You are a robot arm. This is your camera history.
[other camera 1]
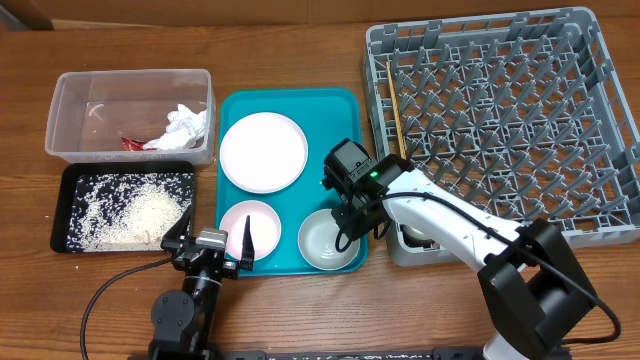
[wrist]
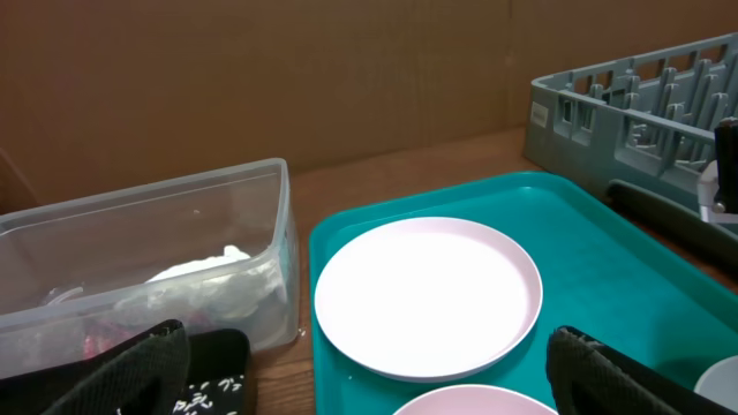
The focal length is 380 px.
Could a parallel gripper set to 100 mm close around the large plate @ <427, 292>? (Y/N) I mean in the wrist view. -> N.
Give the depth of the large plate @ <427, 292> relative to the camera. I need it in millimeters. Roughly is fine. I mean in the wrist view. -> 328
